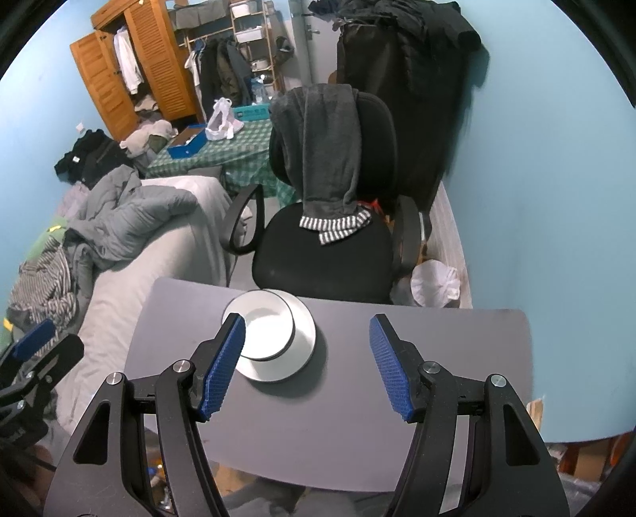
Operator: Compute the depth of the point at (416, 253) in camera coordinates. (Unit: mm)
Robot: 566 mm
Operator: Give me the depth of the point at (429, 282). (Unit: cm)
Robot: 79.8 cm
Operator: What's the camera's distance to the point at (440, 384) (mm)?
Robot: 68 mm
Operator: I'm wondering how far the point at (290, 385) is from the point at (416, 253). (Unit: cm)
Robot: 42.0 cm
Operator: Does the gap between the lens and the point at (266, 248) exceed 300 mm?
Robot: Yes
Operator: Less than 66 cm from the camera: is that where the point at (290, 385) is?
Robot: Yes
